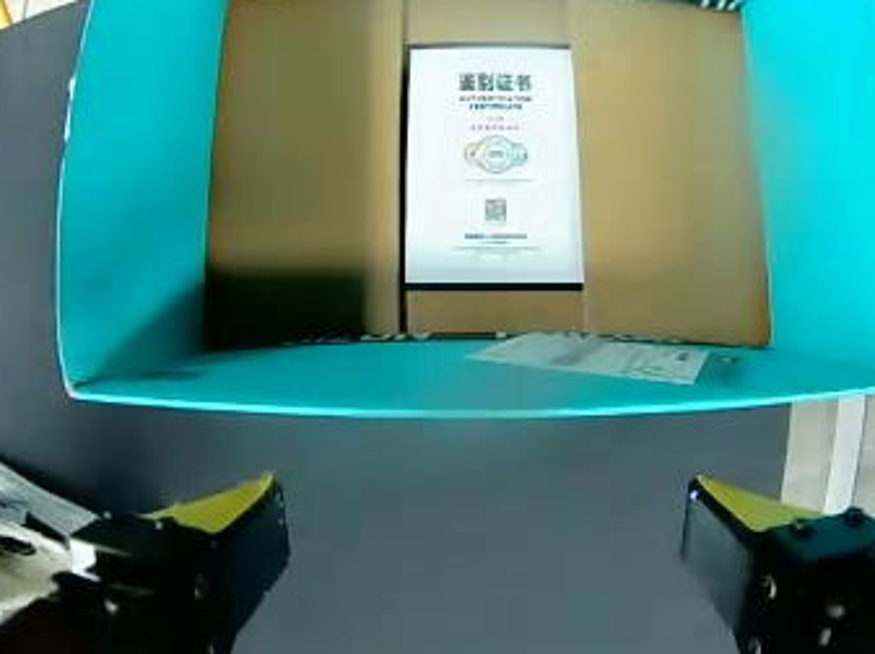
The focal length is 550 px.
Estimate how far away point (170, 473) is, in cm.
34.7
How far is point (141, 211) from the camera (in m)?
0.256
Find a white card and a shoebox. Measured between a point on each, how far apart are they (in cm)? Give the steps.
White card: pixel (494, 214), depth ≈ 34.5 cm
Shoebox: pixel (512, 146), depth ≈ 34.5 cm
Gap across the image ≈ 4.6 cm
Depth gap = 34.5 - 34.5 = 0.0 cm
Distance = √(gap across the image² + depth gap²) = √(4.6² + 0.0²) = 4.6 cm
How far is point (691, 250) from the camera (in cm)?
34.5
